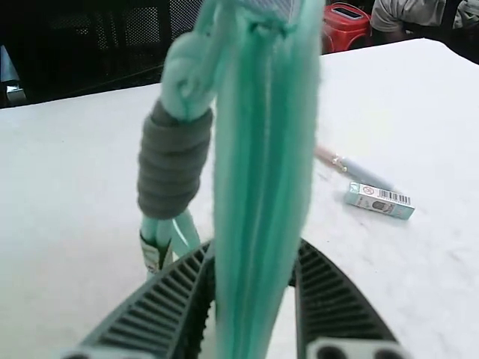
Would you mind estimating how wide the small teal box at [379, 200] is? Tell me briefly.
A grasp on the small teal box at [379, 200] requires a jaw opening of about 2.2cm.
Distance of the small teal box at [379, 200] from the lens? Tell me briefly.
The camera is separated from the small teal box at [379, 200] by 31.5cm.
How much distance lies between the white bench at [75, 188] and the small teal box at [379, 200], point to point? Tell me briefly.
The white bench at [75, 188] and the small teal box at [379, 200] are 28.3cm apart.
